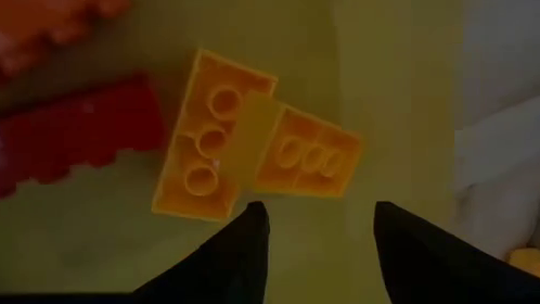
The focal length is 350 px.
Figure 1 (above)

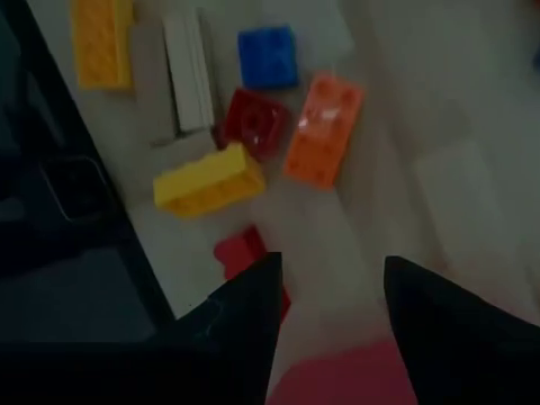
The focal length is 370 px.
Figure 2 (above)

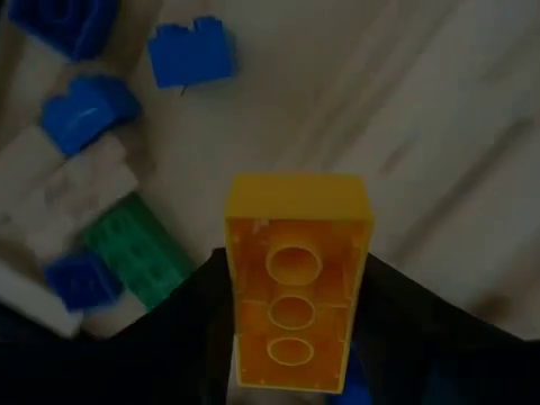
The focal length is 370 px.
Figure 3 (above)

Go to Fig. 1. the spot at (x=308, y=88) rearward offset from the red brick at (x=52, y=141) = 2.0 in
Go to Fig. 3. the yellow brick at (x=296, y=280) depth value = 3.3 in
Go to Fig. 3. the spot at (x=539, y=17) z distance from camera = 6.4 in
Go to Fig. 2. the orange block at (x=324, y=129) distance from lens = 8.6 in
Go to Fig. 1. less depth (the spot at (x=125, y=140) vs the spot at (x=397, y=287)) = the spot at (x=397, y=287)
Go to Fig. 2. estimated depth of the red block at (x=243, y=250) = 9.1 in
